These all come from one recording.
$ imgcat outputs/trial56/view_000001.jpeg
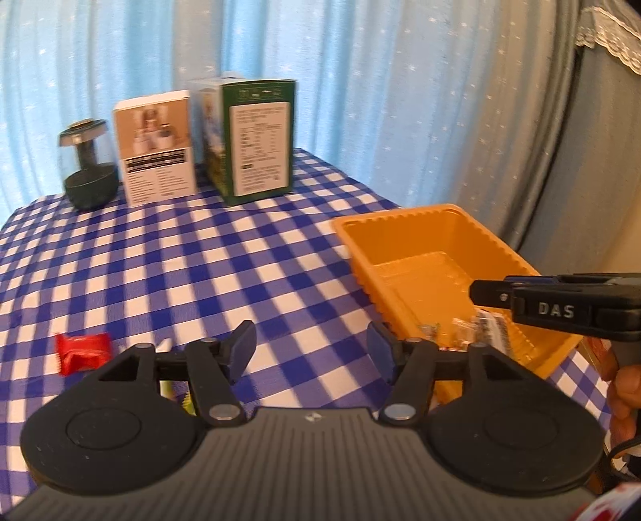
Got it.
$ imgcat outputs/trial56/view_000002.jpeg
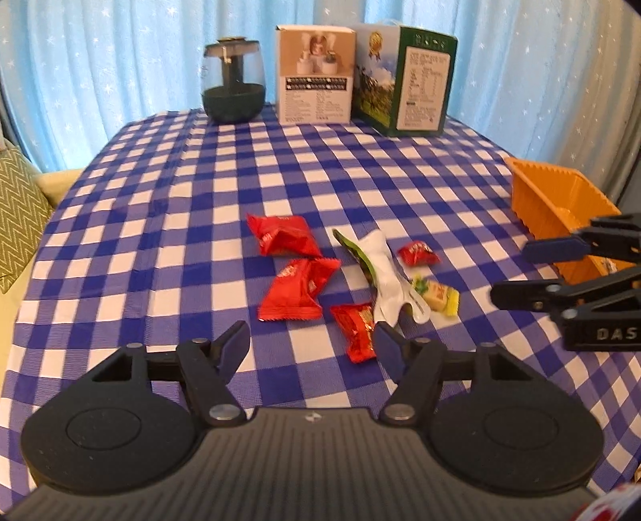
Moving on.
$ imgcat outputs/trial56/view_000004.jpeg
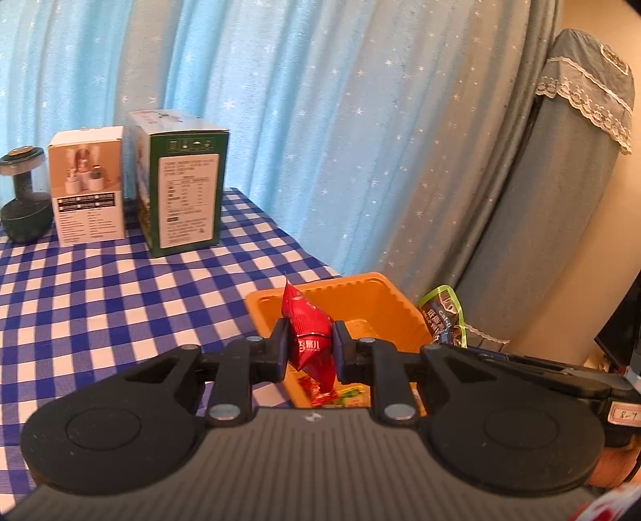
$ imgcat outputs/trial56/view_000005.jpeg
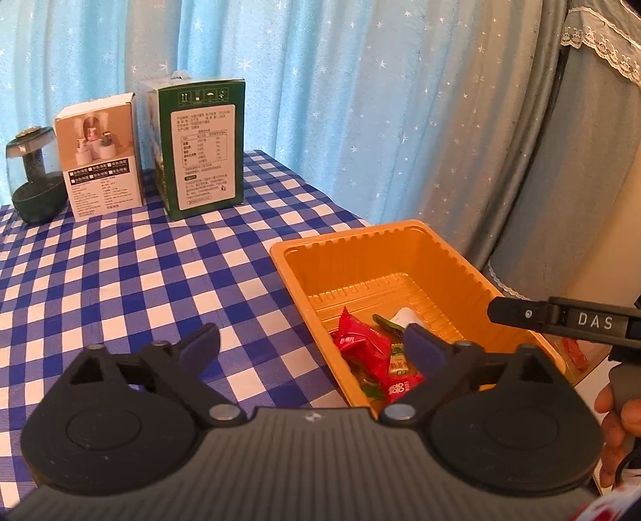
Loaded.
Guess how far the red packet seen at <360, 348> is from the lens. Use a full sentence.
The red packet seen at <360, 348> is at a depth of 0.242 meters.
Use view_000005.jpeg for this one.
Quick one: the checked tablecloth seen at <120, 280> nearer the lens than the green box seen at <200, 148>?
yes
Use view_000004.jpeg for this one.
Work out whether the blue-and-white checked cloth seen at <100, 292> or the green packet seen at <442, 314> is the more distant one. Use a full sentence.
For the blue-and-white checked cloth seen at <100, 292> versus the green packet seen at <442, 314>, the deeper object is the blue-and-white checked cloth.
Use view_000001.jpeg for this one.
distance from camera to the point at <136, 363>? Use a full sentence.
The camera sees the point at <136, 363> at a depth of 0.081 meters.
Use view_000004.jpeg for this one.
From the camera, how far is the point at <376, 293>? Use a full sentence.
The scene depth at the point at <376, 293> is 0.436 meters.
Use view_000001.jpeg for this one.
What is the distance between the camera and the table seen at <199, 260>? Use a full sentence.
The z-distance from the camera to the table seen at <199, 260> is 0.373 meters.
